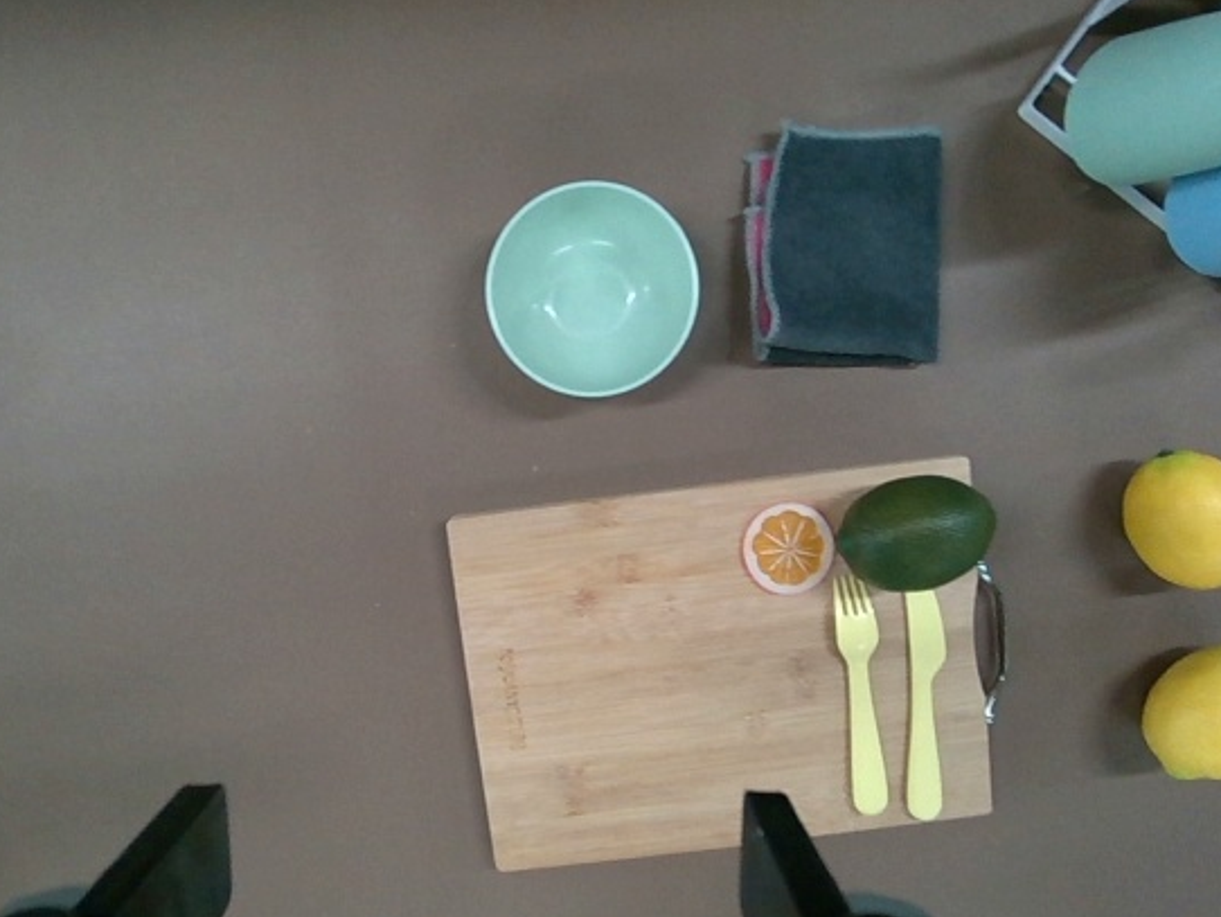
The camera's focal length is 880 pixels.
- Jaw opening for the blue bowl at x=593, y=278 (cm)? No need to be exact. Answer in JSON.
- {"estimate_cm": 12}
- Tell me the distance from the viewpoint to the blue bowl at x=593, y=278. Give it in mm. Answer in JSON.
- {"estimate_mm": 532}
